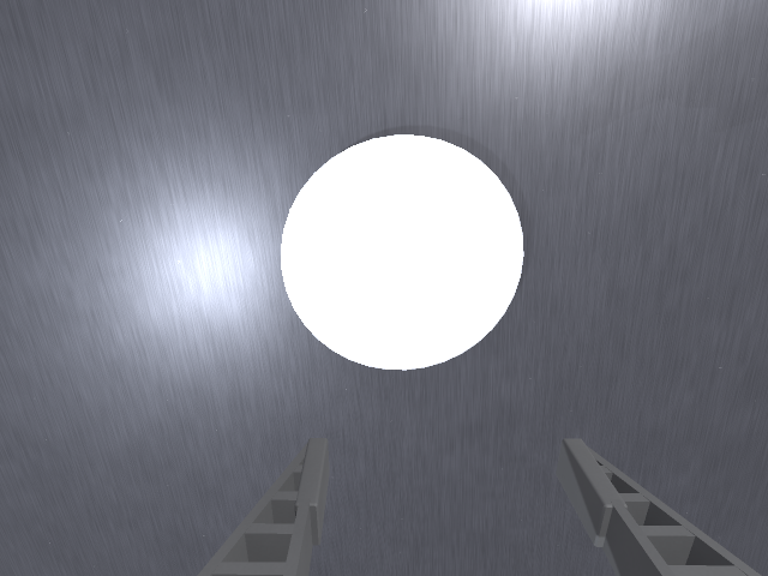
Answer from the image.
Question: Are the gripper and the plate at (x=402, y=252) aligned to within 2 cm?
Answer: Yes

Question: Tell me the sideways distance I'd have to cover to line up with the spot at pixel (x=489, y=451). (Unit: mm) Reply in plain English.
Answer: The left/right gap between the gripper fingers and the spot at pixel (x=489, y=451) measures 118 mm to the right.

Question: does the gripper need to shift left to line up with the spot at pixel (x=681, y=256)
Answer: No

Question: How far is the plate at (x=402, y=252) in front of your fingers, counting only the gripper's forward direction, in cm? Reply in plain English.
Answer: The gripper's remaining advance to be level with the plate at (x=402, y=252) is 29.7 cm.

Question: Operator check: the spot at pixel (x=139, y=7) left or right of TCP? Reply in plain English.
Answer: With the gripper as reference, the spot at pixel (x=139, y=7) sits to the left.

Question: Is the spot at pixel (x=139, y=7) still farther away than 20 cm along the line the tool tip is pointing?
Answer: Yes

